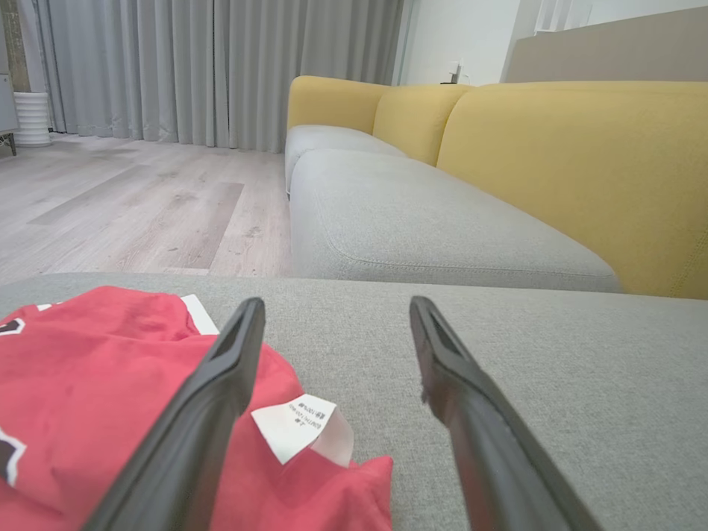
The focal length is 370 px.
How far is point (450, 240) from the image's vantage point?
62.3 centimetres

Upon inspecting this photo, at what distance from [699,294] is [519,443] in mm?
789

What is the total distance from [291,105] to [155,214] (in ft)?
4.817

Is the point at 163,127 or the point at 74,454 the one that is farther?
the point at 163,127

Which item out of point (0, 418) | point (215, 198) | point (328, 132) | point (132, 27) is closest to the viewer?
point (0, 418)

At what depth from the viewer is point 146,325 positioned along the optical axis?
20.9cm

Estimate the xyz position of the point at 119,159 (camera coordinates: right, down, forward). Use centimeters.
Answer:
(-156.4, -70.8, 236.6)

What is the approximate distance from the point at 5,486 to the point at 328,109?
2.727 m

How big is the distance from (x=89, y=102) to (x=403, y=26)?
272.1 centimetres

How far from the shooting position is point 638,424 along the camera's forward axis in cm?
23.1

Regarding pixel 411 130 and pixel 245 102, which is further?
pixel 245 102

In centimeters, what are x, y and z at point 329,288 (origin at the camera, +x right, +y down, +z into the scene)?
(-2.5, 2.4, 36.1)

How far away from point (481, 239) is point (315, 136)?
4.659 ft

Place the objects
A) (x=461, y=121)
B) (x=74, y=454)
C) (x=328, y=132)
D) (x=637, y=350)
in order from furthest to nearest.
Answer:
(x=328, y=132) > (x=461, y=121) > (x=637, y=350) > (x=74, y=454)

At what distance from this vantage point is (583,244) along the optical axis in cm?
80.2

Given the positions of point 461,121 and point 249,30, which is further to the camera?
point 249,30

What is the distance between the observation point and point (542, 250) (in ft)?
2.124

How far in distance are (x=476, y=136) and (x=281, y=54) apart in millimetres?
2499

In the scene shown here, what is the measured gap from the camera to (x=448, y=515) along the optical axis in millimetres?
162

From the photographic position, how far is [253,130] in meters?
3.321

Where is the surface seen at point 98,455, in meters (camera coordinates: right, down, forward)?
(-0.071, 0.053, 0.093)

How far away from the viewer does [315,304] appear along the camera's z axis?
12.85 inches

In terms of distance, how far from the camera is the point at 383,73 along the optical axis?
11.004ft
